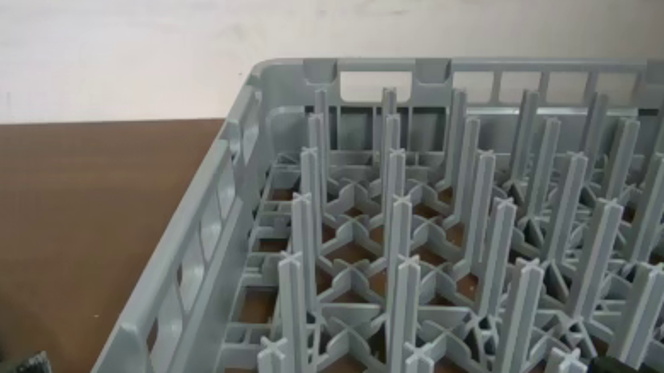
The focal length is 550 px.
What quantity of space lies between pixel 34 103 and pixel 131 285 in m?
0.343

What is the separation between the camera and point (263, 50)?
588mm

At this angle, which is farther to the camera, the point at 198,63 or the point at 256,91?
the point at 198,63

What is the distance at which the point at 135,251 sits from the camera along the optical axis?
0.412 metres

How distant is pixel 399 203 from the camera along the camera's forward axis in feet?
0.959

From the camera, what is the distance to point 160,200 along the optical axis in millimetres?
475

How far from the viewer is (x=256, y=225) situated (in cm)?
40.6

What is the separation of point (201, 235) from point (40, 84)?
421mm

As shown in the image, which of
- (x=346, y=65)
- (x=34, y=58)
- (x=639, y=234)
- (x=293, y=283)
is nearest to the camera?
(x=293, y=283)

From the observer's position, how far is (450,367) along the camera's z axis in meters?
0.306

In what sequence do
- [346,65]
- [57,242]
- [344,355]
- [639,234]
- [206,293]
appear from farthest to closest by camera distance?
[346,65], [57,242], [639,234], [344,355], [206,293]

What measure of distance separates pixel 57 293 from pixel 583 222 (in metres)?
0.381

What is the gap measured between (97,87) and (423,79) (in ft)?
1.186

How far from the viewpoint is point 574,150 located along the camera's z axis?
1.553 ft

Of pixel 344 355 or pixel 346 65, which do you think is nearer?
pixel 344 355

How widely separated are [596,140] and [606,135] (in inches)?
1.18

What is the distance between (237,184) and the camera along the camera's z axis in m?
0.359

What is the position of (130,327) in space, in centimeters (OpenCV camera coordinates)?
(-7.5, 5.3, 20.4)

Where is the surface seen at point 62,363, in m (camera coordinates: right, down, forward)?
(-0.159, 0.104, 0.320)

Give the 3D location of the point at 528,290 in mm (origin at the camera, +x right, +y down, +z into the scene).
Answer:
(88, 47, 251)

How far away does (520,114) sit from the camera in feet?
1.481

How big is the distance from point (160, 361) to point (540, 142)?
0.323m

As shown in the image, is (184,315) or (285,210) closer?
(184,315)
